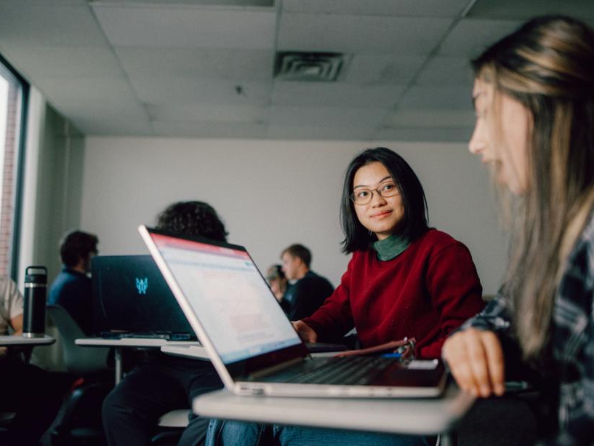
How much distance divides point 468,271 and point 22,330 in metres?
2.11

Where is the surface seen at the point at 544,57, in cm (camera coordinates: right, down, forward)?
(33, -22, 75)

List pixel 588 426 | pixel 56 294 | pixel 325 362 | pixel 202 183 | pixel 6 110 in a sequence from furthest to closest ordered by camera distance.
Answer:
pixel 202 183
pixel 6 110
pixel 56 294
pixel 325 362
pixel 588 426

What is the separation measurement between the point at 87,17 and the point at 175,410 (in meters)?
2.71

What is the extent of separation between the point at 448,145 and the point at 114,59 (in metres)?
3.91

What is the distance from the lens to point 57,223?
238 inches

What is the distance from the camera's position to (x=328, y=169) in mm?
6521

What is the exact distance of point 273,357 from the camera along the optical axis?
3.20ft

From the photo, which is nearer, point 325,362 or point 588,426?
point 588,426

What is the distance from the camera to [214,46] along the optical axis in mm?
4058

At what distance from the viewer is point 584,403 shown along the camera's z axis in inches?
23.5

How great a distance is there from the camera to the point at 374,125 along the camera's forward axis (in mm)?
5906

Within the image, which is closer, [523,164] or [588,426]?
[588,426]

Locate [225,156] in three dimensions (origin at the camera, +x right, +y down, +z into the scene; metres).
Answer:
(-0.80, -0.76, 6.43)

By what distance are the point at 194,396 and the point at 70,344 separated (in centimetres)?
116

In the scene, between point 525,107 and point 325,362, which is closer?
point 525,107

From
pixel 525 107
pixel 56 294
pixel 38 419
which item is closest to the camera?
pixel 525 107

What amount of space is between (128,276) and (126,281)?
0.07 feet

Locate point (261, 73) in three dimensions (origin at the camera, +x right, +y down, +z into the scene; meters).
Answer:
(-0.29, -1.19, 4.56)

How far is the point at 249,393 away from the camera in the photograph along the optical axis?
764mm

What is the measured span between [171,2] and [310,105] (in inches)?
82.1

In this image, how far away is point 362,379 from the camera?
0.79 meters

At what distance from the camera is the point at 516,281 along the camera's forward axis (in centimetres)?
82
